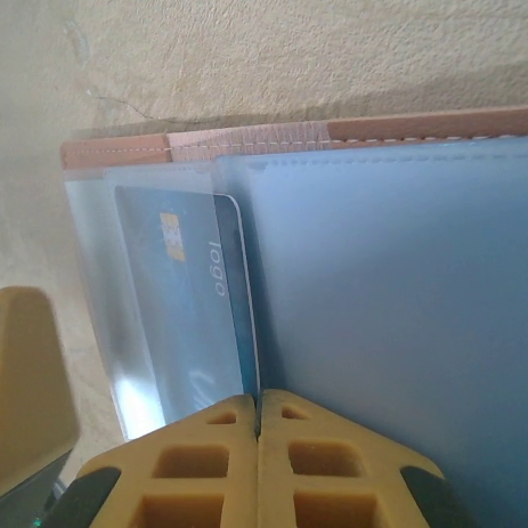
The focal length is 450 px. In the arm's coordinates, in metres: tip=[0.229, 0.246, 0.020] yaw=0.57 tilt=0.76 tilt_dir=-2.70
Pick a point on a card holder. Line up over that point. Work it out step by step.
Card holder: pixel (444, 278)
Where the gripper would land: (266, 411)
Gap right in the picture ~ 0.032 m
Gap up in the picture ~ 0.042 m
Picture right, in the arm's axes = (cos(yaw), sin(yaw)) = (cos(0.57), sin(0.57)) = (0.842, 0.540)
Picture up, in the arm's axes = (-sin(yaw), cos(yaw)) = (-0.540, 0.842)
Move = gap right * picture right + gap up * picture up = 0.032 * (0.842, 0.540) + 0.042 * (-0.540, 0.842) = (0.004, 0.053) m
Goal = tip + move = (0.229, 0.246) + (0.004, 0.053) = (0.233, 0.299) m
Length of the move = sqrt(0.004**2 + 0.053**2) = 0.053 m
Lined up to begin with (within 0.02 m)? 0.053 >= 0.02, so no
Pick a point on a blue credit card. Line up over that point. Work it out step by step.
Blue credit card: pixel (195, 290)
Where the gripper would land: (266, 411)
Gap right in the picture ~ -0.021 m
Gap up in the picture ~ 0.023 m
Picture right, in the arm's axes = (cos(yaw), sin(yaw)) = (cos(0.57), sin(0.57)) = (0.842, 0.540)
Picture up, in the arm's axes = (-sin(yaw), cos(yaw)) = (-0.540, 0.842)
Move = gap right * picture right + gap up * picture up = -0.021 * (0.842, 0.540) + 0.023 * (-0.540, 0.842) = (-0.030, 0.008) m
Goal = tip + move = (0.229, 0.246) + (-0.030, 0.008) = (0.199, 0.254) m
Length of the move = sqrt((-0.030)**2 + 0.008**2) = 0.031 m
Lined up to begin with (within 0.02 m)? 0.031 >= 0.02, so no
